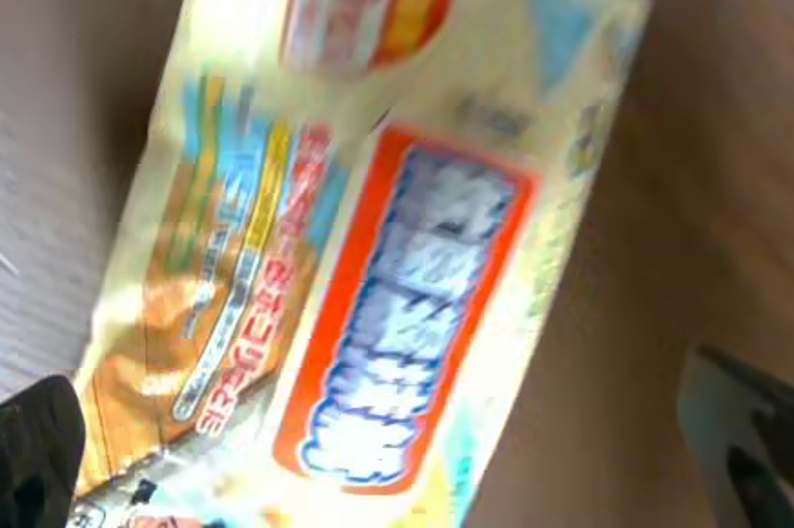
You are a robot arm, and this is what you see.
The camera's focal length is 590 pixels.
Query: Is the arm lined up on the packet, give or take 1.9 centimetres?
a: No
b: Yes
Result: a
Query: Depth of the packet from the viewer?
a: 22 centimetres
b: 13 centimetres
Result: b
